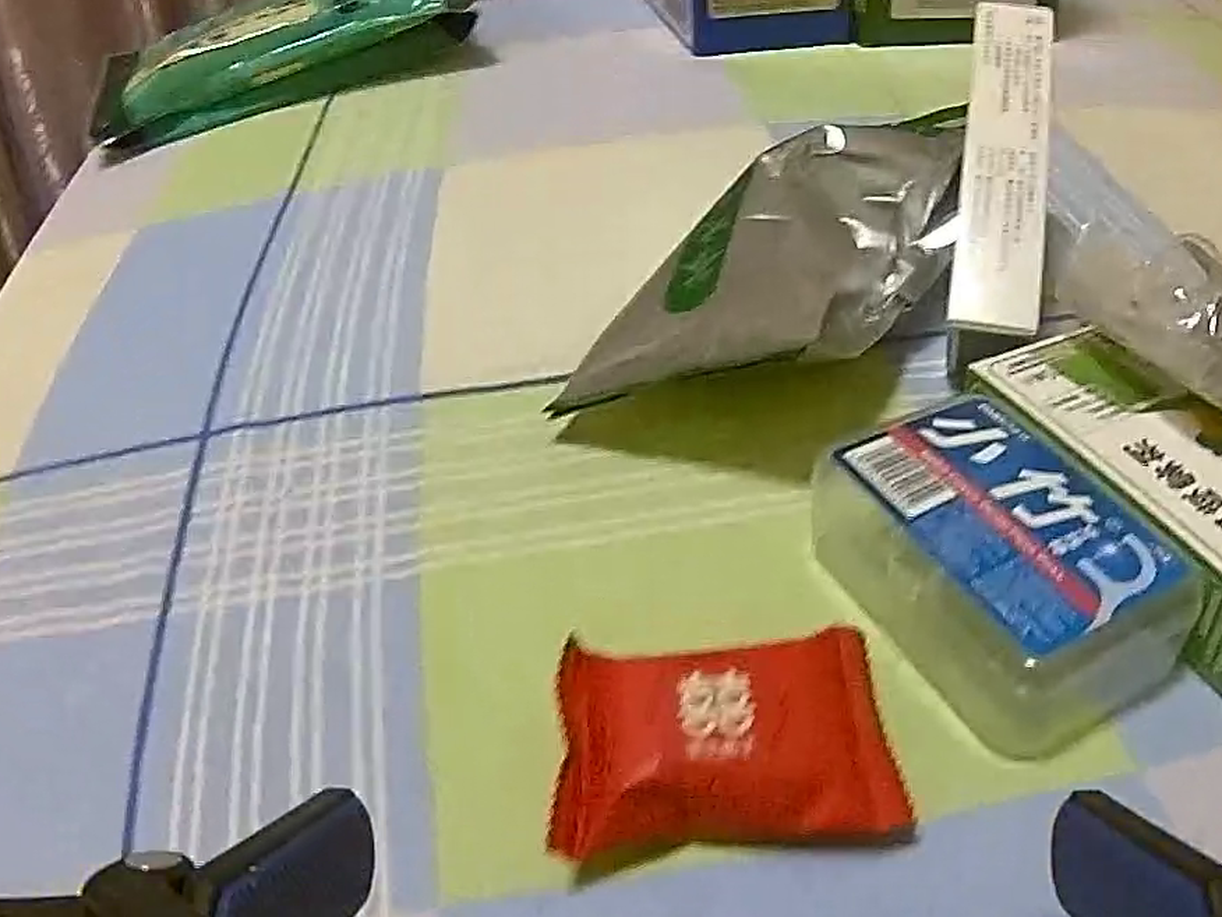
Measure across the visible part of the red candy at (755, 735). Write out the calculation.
Actual size ≈ 6.2 cm
Opposite edges: (567, 752), (880, 725)
Size in the image = √((880 - 567)² + (752 - 725)²) = 314 px
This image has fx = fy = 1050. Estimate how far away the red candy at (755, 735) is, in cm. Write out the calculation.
Distance = focal length · actual size / size in the image = 1050 · 6.2 / 314 = 20.7 cm
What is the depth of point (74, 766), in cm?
21.3
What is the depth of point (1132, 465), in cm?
23.6
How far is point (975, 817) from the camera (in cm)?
20.3
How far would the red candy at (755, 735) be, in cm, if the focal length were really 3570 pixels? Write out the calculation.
Distance = focal length · actual size / size in the image = 3570 · 6.2 / 314 = 70.5 cm
